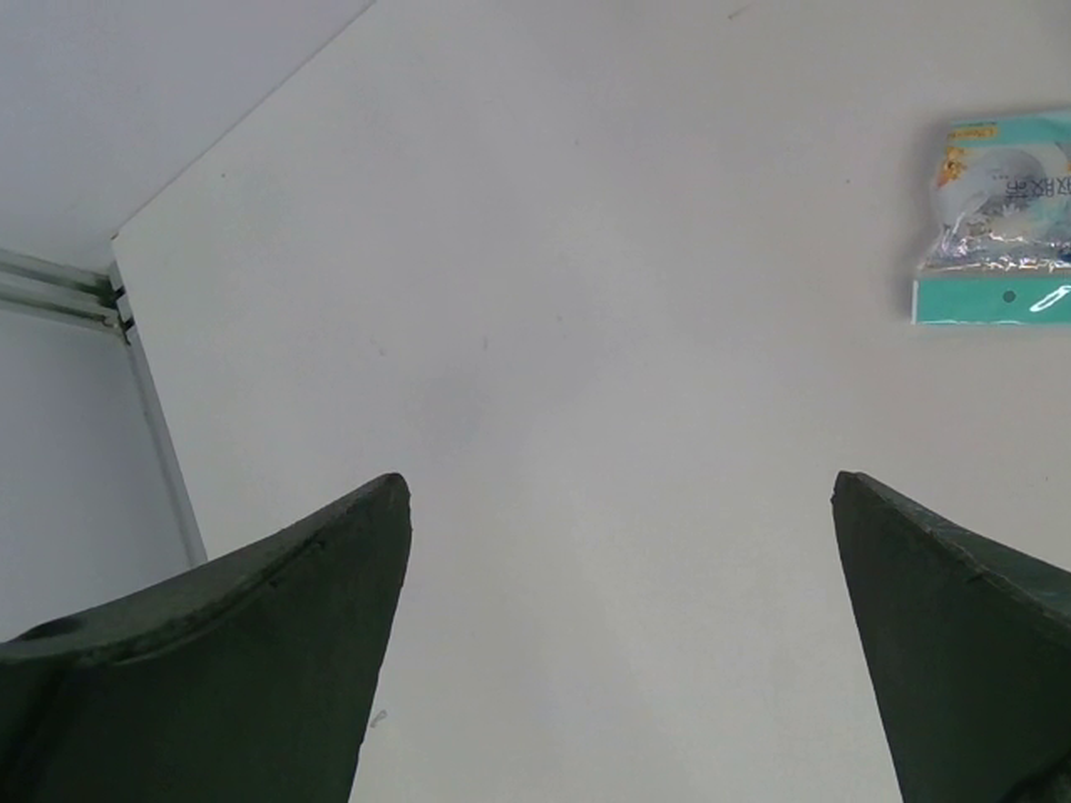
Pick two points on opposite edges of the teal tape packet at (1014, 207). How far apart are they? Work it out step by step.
True size ≈ 8.8 cm
Edge pixels: (1014, 117), (1014, 323)
Apparent size = 323 - 117 = 206 px
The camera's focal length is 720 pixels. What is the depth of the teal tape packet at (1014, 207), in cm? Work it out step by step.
Depth = focal length × true size / apparent size = 720 × 8.8 / 206 = 30.8 cm
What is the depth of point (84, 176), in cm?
47.8
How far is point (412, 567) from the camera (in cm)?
40.4
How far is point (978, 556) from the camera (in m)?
0.097
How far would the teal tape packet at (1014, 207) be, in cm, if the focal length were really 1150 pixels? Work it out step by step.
Depth = focal length × true size / apparent size = 1150 × 8.8 / 206 = 49.1 cm
